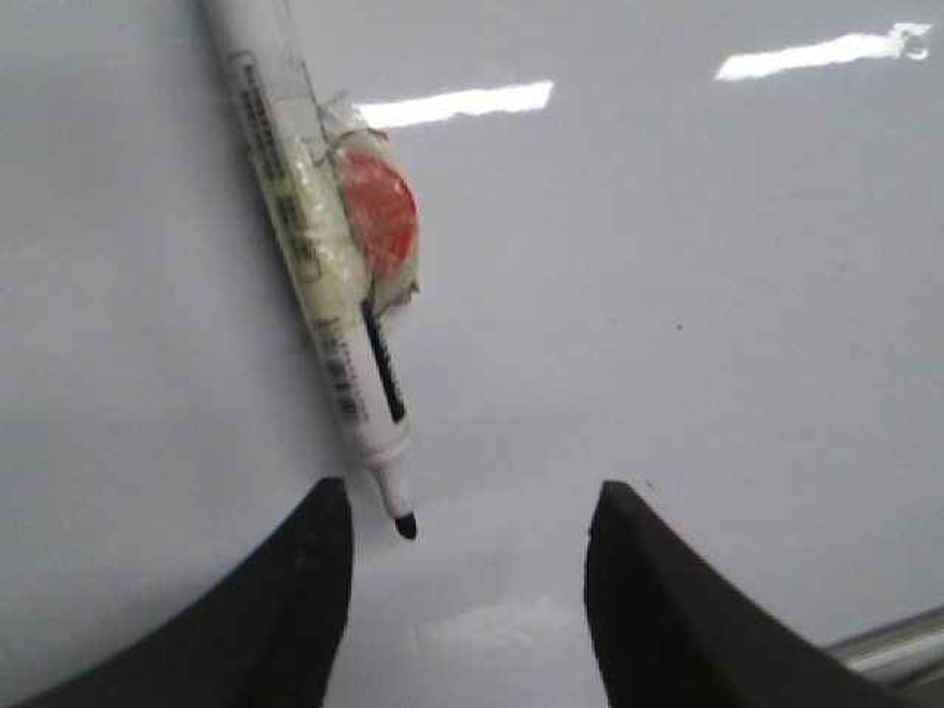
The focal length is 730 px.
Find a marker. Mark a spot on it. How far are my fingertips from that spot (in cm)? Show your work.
Where the fingertips would meet: at (470, 531), depth ≈ 11.6 cm
Marker: at (254, 30), depth ≈ 14.5 cm
Forward = object depth − fingertip depth = 14.5 − 11.6 = 2.9 cm
Right of the fingertips ≈ -4.3 cm
Down from the fingertips ≈ -9.1 cm
Total distance = √(forward² + right² + down²) = √(2.9² + (-4.3)² + (-9.1)²) = 10.5 cm
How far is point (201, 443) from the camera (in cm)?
17.5
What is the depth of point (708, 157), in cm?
19.2
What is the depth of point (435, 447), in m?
0.19
